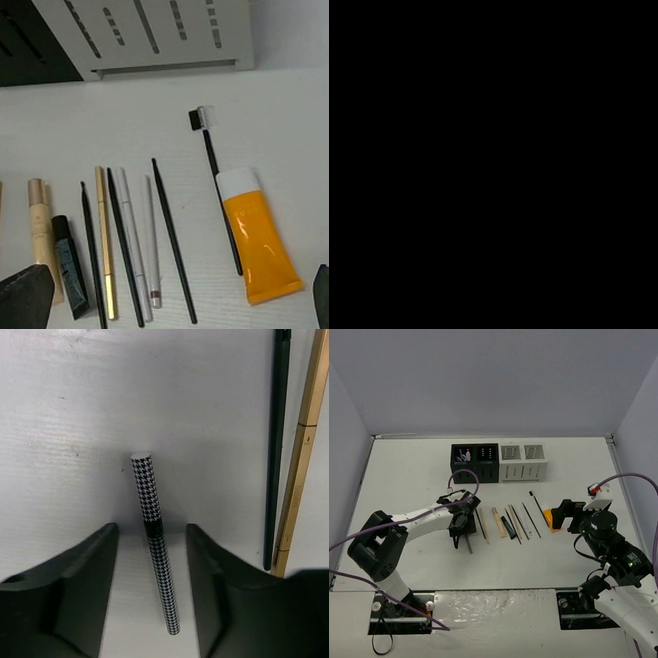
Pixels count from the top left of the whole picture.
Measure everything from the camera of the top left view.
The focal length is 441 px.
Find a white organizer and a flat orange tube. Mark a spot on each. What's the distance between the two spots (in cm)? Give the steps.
White organizer: pixel (151, 15), depth ≈ 38.6 cm
Flat orange tube: pixel (260, 243), depth ≈ 36.1 cm
Gap in the image plane ≈ 22.0 cm
Depth gap = 38.6 - 36.1 = 2.5 cm
Straight-line distance = sqrt(gap in the image plane^2 + depth gap^2) = sqrt(22.0^2 + 2.5^2) = 22.1 cm
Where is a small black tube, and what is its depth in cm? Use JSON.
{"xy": [68, 266], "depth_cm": 39.3}
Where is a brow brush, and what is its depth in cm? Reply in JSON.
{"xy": [211, 154], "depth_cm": 41.6}
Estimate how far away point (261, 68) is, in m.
0.441
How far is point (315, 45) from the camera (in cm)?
43.6
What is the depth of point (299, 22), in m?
0.450
